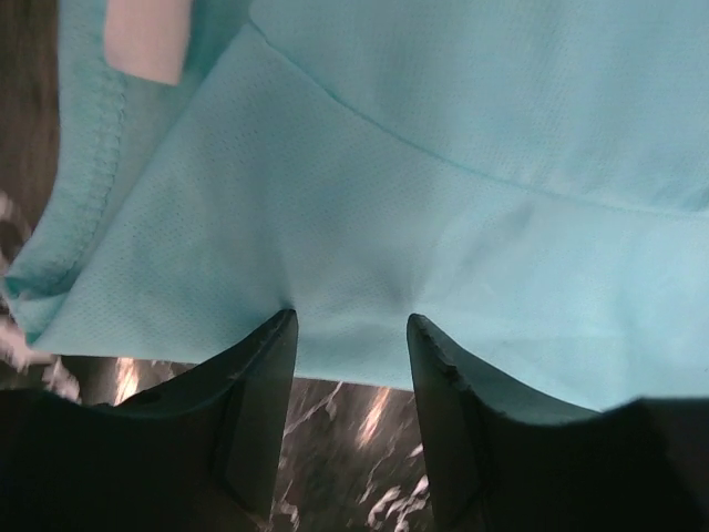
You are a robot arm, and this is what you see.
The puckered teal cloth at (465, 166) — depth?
The camera is 0.133 m from the puckered teal cloth at (465, 166).
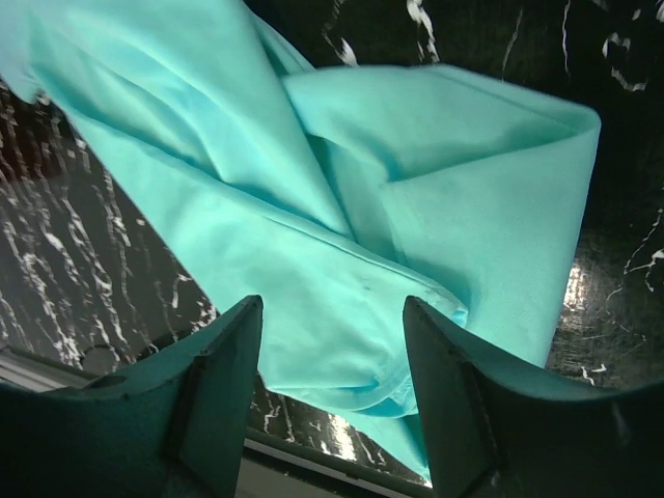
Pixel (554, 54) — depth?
The camera is 0.160 m from pixel (554, 54).
